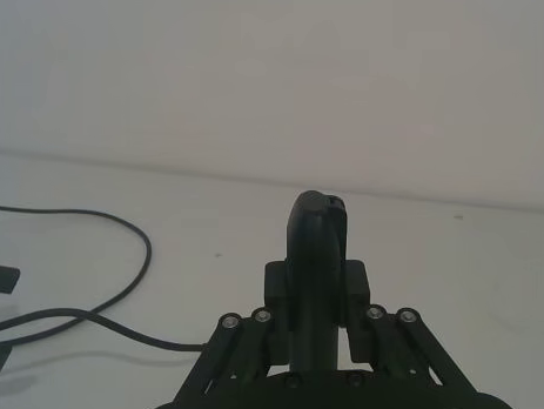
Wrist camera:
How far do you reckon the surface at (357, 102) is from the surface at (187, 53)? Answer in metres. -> About 0.215 metres.
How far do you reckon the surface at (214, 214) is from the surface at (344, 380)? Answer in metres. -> About 0.401 metres.
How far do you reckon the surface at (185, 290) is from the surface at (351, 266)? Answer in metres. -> About 0.270 metres.
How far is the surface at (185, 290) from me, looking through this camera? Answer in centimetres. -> About 40.9 centimetres.
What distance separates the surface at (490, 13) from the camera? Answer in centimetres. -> About 45.2 centimetres.
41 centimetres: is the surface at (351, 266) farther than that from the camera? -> Nope.
